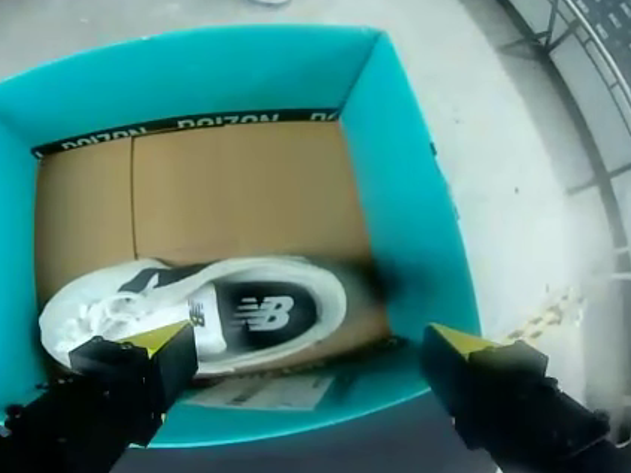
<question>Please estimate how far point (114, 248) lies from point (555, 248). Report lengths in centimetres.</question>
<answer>198 cm or so.</answer>
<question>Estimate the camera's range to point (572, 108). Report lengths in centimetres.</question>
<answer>It's about 179 cm away.</answer>
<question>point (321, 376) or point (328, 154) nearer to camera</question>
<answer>The closer one is point (321, 376).</answer>
